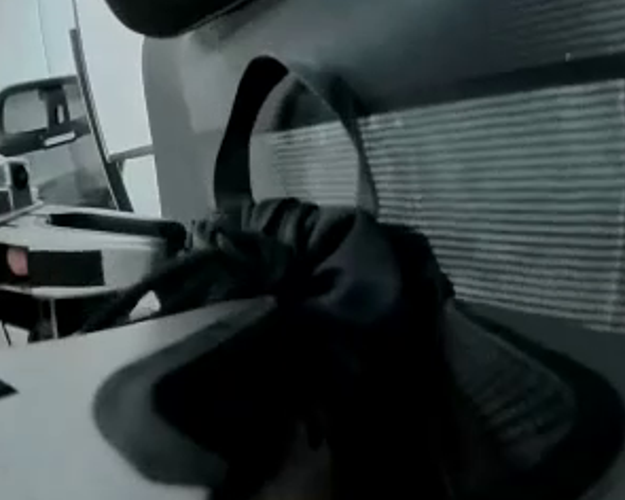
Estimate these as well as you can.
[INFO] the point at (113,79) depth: 55 cm
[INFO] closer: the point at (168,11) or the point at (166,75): the point at (168,11)
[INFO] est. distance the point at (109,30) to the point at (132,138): 23 cm
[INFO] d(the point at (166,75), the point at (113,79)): 38 cm
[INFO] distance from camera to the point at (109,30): 49 cm
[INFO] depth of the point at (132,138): 61 cm
